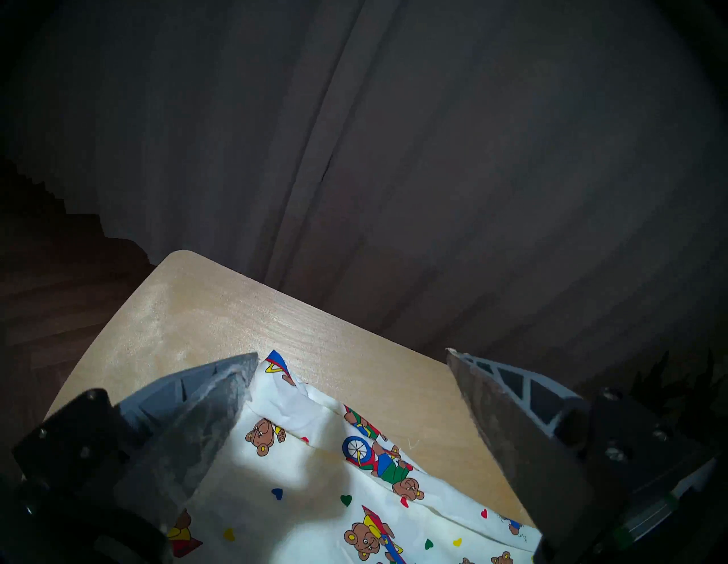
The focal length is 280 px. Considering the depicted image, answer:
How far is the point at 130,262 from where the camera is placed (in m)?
1.011

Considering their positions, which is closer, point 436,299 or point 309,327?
point 309,327

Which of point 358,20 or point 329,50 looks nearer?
point 358,20

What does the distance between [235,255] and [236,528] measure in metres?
0.903

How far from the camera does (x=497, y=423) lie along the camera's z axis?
7.6 centimetres

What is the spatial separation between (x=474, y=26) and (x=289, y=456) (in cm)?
73.4

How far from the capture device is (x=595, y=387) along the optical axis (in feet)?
3.899

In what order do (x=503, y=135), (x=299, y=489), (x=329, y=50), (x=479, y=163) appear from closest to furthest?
(x=299, y=489) < (x=329, y=50) < (x=503, y=135) < (x=479, y=163)

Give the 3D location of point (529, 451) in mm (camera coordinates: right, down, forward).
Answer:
(43, 43, 62)

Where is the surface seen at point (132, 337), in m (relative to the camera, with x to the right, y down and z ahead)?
(-0.196, 0.050, 0.215)

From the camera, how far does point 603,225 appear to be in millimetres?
653

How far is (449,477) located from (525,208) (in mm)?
666

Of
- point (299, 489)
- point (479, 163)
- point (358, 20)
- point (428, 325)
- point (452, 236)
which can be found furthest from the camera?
point (428, 325)

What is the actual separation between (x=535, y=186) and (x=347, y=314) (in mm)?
752

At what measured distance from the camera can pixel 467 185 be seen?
2.216 feet

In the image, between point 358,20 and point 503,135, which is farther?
point 503,135

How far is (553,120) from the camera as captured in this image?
0.528 meters

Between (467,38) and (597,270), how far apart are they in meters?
0.739

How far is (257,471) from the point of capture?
7.45 inches

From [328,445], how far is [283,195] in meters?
0.701

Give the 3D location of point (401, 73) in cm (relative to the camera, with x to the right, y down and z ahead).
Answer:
(9.0, -43.5, 53.4)

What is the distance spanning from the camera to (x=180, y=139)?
67.8cm

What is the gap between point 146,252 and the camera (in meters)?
1.035
